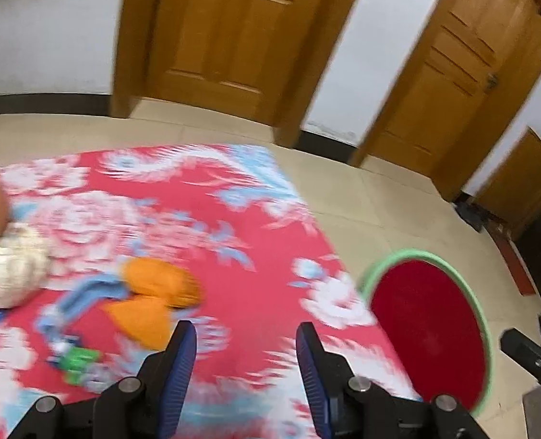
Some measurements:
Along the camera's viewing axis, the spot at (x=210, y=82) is 1.49 metres out.
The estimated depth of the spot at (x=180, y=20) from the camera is 1.23 metres.
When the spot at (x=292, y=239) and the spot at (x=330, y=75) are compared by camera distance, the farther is the spot at (x=330, y=75).
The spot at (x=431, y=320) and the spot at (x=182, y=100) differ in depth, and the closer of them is the spot at (x=431, y=320).
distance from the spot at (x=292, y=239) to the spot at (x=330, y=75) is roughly 1.25 metres
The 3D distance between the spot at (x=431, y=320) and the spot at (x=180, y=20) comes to 1.62 metres.
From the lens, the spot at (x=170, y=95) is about 1.52 metres away.
